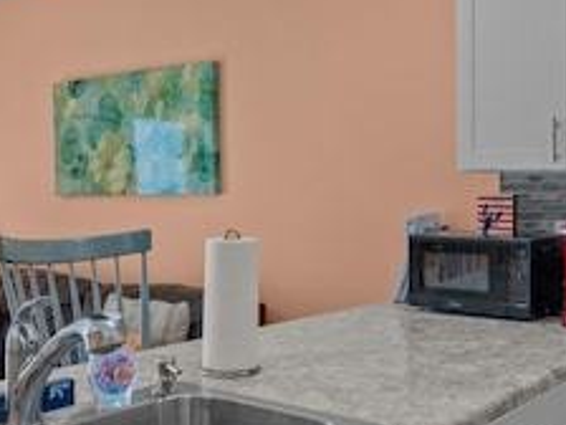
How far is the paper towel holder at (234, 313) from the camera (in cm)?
165.7
